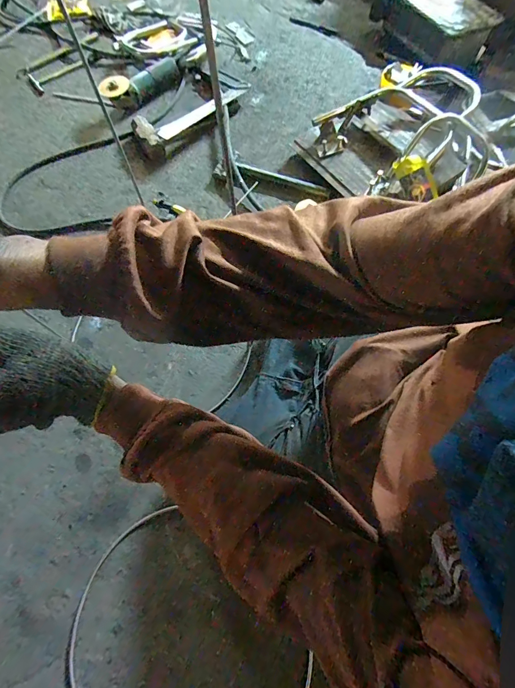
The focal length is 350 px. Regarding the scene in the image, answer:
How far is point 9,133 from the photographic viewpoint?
1084mm

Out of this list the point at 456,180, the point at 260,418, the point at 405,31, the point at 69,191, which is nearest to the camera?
the point at 260,418

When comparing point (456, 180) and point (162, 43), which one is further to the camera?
point (162, 43)

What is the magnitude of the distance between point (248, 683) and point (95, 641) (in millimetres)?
278

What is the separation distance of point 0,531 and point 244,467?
0.664 m

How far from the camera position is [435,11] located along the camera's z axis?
1.096m

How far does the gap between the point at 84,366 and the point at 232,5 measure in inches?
63.72

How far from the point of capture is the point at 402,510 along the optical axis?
30.6 centimetres

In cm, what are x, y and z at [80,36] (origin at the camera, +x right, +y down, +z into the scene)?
(-61.4, -106.6, 121.5)

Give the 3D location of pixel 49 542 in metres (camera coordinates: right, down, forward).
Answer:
(-0.406, 0.387, 0.682)

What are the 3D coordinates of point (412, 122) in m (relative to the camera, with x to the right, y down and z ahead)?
(0.420, -0.601, 0.949)

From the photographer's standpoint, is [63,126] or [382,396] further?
[63,126]

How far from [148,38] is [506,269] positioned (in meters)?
1.457

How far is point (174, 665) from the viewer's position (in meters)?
0.612

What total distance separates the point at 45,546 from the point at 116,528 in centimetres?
14.0

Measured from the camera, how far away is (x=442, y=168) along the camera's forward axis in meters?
0.876

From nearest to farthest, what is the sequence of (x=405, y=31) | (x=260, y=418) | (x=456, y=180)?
(x=260, y=418) < (x=456, y=180) < (x=405, y=31)

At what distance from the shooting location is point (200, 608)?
640 millimetres

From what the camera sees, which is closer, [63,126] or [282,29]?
[63,126]

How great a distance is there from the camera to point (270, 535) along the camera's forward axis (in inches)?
11.43

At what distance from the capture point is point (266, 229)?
0.817 ft

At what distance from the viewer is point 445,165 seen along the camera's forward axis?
0.879m

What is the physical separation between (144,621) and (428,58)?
6.307 feet
